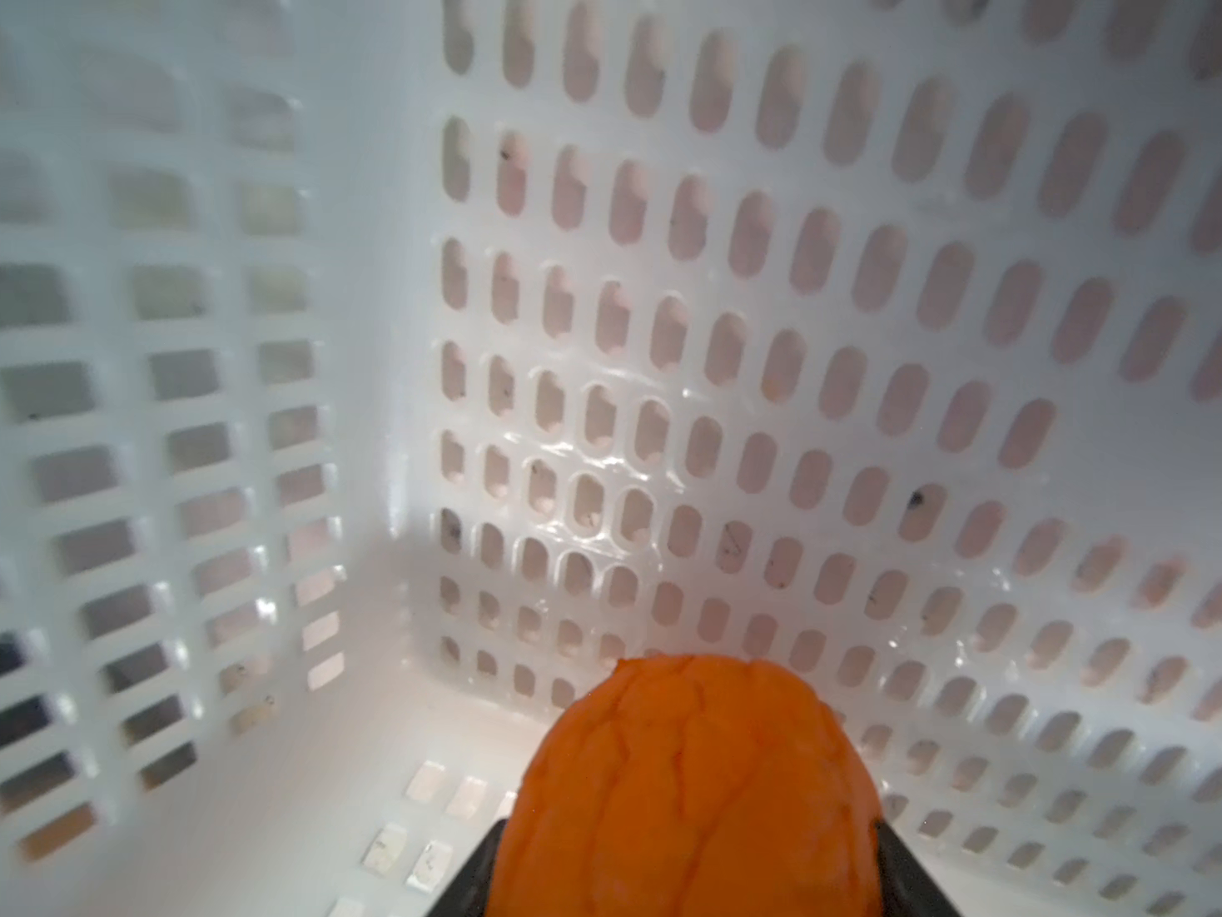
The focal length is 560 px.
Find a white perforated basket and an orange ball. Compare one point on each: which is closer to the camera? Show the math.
White perforated basket: pixel (430, 351), depth ≈ 10.8 cm
Orange ball: pixel (686, 862), depth ≈ 6.6 cm
Compare the depths: 6.6 < 10.8
Closer: orange ball
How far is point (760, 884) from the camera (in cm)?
6.5
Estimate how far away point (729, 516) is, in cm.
10.8
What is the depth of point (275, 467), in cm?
10.1
